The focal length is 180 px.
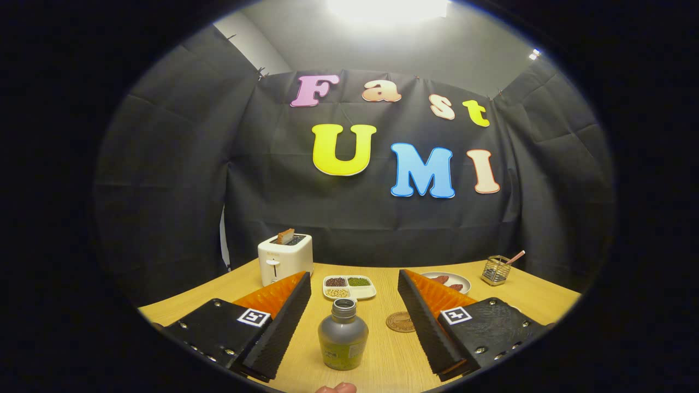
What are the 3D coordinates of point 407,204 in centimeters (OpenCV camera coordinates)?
(22.8, 0.4, 76.3)

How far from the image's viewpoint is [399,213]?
0.757 m

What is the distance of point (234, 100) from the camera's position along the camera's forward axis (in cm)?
67.4

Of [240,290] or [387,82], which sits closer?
[240,290]

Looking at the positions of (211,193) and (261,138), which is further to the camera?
(261,138)

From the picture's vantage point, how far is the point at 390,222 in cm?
75.0

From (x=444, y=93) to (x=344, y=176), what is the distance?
977 millimetres

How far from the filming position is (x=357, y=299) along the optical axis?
39.1 cm

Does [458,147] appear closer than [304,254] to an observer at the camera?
No

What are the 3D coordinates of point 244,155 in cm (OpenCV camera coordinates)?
(-55.6, -27.6, 74.8)

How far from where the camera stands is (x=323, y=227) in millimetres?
738

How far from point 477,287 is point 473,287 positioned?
0.014 meters

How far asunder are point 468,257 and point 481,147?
726 mm

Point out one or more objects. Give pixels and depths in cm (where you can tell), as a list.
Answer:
- wire holder (496, 270)
- round brown coaster (400, 321): 28.4 cm
- wooden table (382, 349)
- white toaster (285, 258): 37.1 cm
- small bottle (343, 335): 14.2 cm
- plate (449, 281): 46.5 cm

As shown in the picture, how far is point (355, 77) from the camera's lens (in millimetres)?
855

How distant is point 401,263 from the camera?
2.403 ft

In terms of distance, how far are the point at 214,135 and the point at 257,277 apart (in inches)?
30.29

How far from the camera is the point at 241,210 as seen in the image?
72.3cm
